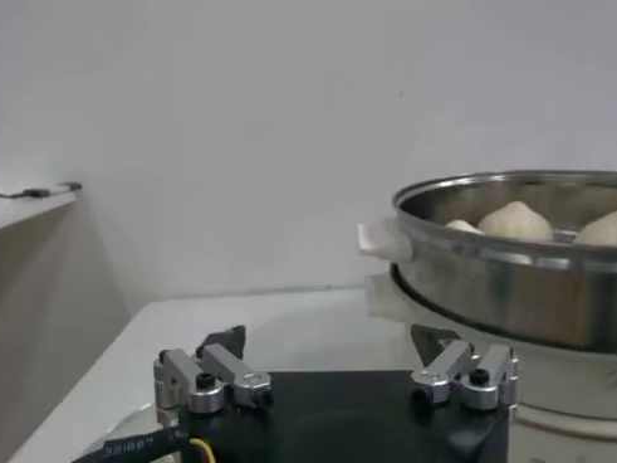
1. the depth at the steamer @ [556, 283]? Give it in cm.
around 26.3 centimetres
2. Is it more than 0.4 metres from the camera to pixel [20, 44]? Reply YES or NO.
YES
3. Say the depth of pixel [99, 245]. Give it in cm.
around 71.9 centimetres
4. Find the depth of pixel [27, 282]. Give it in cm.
around 73.7 centimetres
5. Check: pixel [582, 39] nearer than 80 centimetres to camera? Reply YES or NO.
YES
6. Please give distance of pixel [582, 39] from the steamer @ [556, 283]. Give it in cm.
around 53.2 centimetres
